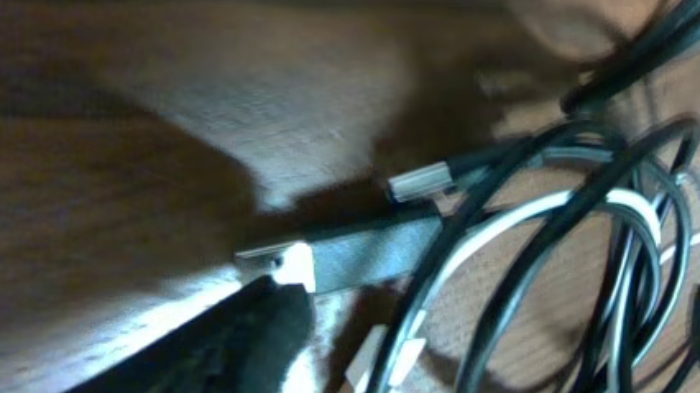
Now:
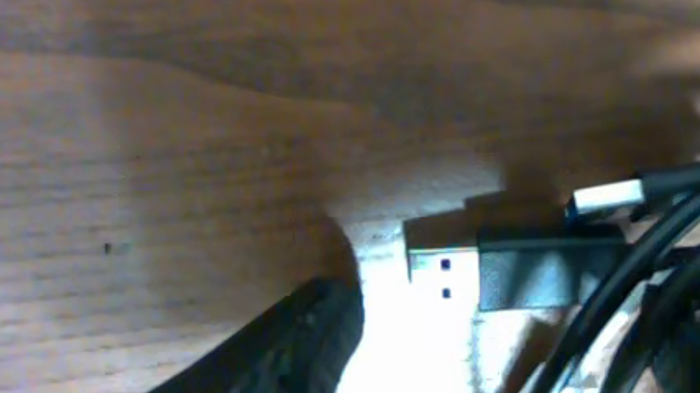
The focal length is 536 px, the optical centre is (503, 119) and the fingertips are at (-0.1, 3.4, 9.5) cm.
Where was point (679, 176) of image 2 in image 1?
[478, 155]
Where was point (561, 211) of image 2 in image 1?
[382, 193]
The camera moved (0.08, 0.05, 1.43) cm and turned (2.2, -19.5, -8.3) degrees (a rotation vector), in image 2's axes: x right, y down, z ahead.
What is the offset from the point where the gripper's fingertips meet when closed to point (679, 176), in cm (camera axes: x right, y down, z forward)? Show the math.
In image 1: (478, 155)
Lens distortion: too large to triangulate
Depth by eye ≈ 9.3 cm
Right of the camera = (x - centre x) · depth / focal length = (679 - 503) · 9.3 / 536 = 3.1 cm
Down from the camera = (y - centre y) · depth / focal length = (176 - 119) · 9.3 / 536 = 1.0 cm
From the fingertips = (right, down, depth) - fingertips = (3.1, 1.0, 9.3) - (-0.1, 3.4, 9.5) = (3.2, -2.4, -0.2) cm
Would the fingertips close on that exact spot? no
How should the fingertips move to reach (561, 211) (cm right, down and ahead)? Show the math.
In image 1: (382, 193)
Lens distortion: small
With the camera's turn undone = (382, 193) rotated by (-2.2, 19.5, 8.3) degrees = (555, 208)
Disparity in x = 555 - 561 = -6 px, too small to triangulate
Depth by eye ≈ 10.5 cm
Right of the camera = (x - centre x) · depth / focal length = (561 - 503) · 10.5 / 536 = 1.1 cm
Down from the camera = (y - centre y) · depth / focal length = (211 - 119) · 10.5 / 536 = 1.8 cm
From the fingertips = (right, down, depth) - fingertips = (1.1, 1.8, 10.5) - (-0.1, 3.4, 9.5) = (1.2, -1.6, 1.0) cm
Would the fingertips close on that exact spot? no
